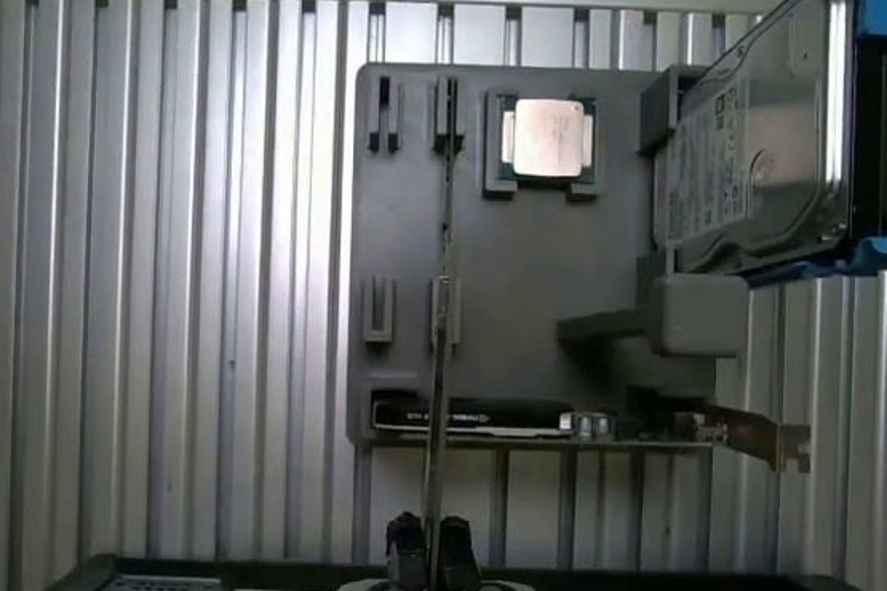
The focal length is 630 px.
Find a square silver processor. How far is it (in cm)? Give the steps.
Pixel: (550, 146)
Edge pixels: (546, 99), (546, 178)
Size in the image = 178 - 99 = 79 px
Actual size ~ 4.3 cm
Depth = focal length * actual size / size in the image = 630 * 4.3 / 79 = 34.3 cm
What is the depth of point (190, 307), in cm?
36.0
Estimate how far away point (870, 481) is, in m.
0.362
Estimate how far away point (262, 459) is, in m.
0.359
